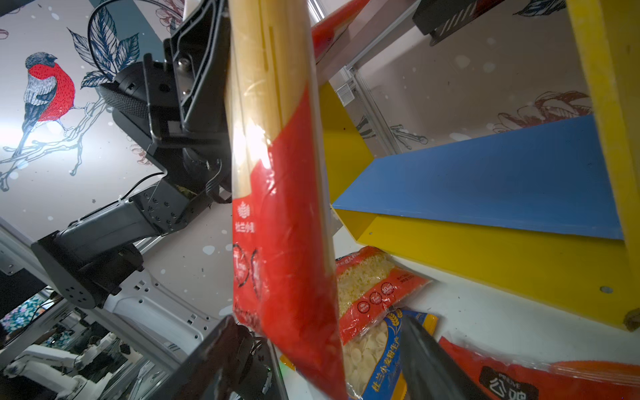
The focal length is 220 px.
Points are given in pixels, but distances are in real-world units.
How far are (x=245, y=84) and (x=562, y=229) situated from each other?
0.309m

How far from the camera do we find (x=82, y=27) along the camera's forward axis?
0.573m

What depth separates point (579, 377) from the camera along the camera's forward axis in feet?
0.710

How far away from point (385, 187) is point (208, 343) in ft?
1.555

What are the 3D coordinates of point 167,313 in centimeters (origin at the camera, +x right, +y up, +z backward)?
(-26.2, -18.9, -39.0)

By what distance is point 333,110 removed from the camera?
2.036 feet

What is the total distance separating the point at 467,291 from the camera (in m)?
0.374

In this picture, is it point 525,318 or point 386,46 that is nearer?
point 525,318

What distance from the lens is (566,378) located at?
0.221 m

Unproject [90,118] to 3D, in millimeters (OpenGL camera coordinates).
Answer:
(-601, 193, -592)

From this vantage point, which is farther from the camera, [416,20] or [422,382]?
[416,20]

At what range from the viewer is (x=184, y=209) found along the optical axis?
0.255m

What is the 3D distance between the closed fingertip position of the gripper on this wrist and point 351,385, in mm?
311

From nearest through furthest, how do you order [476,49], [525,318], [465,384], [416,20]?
[465,384] < [525,318] < [416,20] < [476,49]

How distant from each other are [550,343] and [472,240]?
0.180 metres

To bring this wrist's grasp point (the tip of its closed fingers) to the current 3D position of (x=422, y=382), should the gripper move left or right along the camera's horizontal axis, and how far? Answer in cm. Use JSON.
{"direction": "right", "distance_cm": 3.5}

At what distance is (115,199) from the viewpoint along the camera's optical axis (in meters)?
0.622

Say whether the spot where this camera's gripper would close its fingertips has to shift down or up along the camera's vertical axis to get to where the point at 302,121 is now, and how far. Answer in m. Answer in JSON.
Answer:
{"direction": "up", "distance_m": 0.078}

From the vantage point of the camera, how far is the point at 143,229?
0.284 meters

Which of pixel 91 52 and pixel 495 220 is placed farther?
pixel 91 52

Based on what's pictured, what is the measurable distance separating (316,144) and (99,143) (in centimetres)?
78.9

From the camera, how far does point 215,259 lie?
727 millimetres

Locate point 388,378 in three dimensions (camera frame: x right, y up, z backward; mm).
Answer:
(97, -232, -308)

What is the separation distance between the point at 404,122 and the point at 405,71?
168 millimetres

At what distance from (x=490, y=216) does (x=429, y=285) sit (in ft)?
0.653

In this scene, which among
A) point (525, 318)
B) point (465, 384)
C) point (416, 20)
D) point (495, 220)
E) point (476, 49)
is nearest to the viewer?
point (465, 384)

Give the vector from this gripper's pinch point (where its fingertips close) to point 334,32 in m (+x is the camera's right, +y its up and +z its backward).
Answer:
(0.017, 0.218, -0.148)
